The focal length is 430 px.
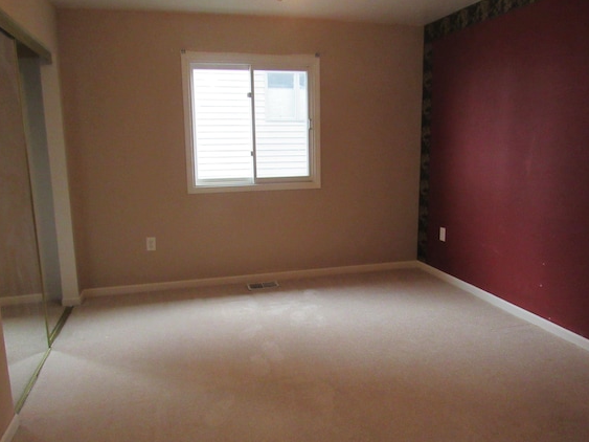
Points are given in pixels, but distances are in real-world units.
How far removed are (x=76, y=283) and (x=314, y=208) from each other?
7.10ft

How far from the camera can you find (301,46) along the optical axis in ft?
12.7

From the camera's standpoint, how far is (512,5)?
3076 mm

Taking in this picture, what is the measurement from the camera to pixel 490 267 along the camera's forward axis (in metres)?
3.46

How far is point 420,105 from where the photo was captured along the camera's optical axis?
423 centimetres

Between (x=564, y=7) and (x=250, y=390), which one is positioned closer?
(x=250, y=390)

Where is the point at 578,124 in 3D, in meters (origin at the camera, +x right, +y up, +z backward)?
(1.76, 0.60, -2.63)

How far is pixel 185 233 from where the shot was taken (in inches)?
151

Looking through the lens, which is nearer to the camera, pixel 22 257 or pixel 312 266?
pixel 22 257

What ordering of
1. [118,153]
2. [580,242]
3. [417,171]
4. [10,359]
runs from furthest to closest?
[417,171] > [118,153] > [580,242] > [10,359]

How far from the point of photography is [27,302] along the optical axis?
2.49 meters

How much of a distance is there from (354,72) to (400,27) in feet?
2.05

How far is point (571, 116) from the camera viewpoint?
8.76ft

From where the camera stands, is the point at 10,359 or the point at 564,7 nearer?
the point at 10,359

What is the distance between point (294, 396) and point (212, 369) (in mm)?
553

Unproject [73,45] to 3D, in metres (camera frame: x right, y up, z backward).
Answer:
(-1.76, 1.40, -3.42)

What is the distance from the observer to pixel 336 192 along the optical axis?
13.6 ft

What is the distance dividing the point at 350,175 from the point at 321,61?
109 centimetres

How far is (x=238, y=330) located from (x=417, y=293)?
1631 millimetres

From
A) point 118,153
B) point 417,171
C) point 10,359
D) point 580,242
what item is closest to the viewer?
point 10,359

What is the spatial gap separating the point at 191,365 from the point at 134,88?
2337 millimetres

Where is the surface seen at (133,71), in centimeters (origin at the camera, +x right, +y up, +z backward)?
(-134, 124, -355)

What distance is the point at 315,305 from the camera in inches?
135
